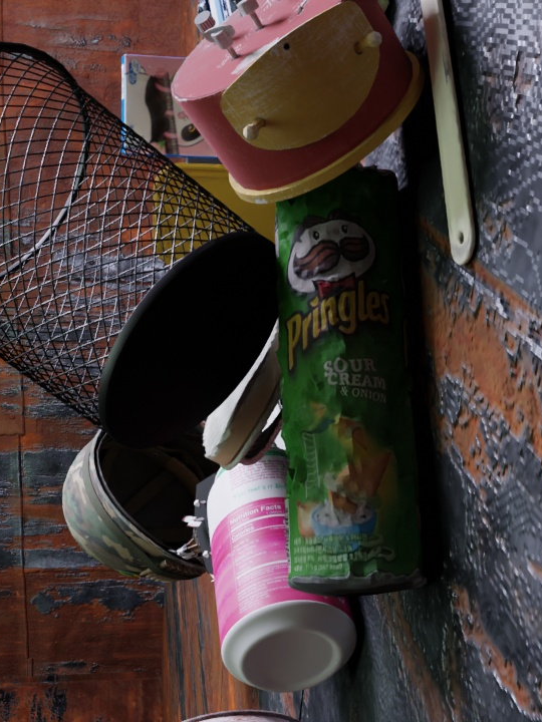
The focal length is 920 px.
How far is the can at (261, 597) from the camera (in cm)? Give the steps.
Edge pixels: (220, 470), (310, 688)
True size parallel to the image plane ≈ 16.6 cm
Size in pixels = √((310 − 220)² + (688 − 470)²) = 236 px
Distance = focal length × true size ÷ size in pixels = 920 × 16.6 ÷ 236 = 64.7 cm
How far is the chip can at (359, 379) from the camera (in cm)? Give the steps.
Edge pixels: (337, 177), (362, 593)
True size parallel to the image plane ≈ 22.0 cm
Size in pixels = √((362 − 337)² + (593 − 177)²) = 417 px
Distance = focal length × true size ÷ size in pixels = 920 × 22.0 ÷ 417 = 48.5 cm
